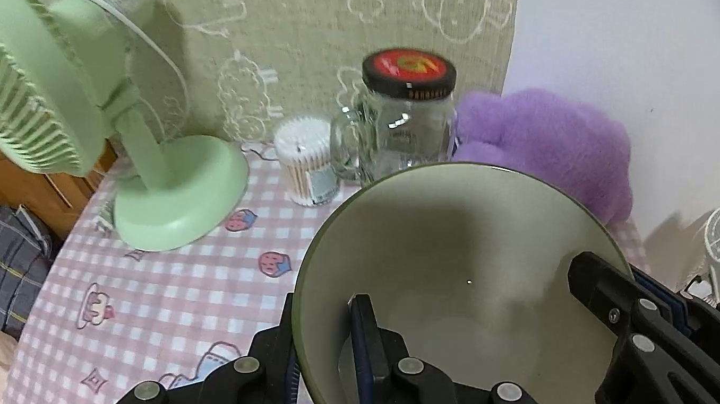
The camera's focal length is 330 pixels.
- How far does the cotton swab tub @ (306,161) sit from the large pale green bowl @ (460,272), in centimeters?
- The distance is about 17.1 centimeters.
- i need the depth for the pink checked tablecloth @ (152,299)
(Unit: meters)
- 0.268 meters from the camera.
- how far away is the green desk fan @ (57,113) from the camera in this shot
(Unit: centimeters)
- 13.3 centimeters from the camera.
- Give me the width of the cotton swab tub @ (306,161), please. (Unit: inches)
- It measures about 1.8 inches.
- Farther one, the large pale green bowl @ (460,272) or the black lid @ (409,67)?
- The black lid is the more distant one.
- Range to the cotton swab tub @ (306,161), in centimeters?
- 27.7 centimeters, roughly.
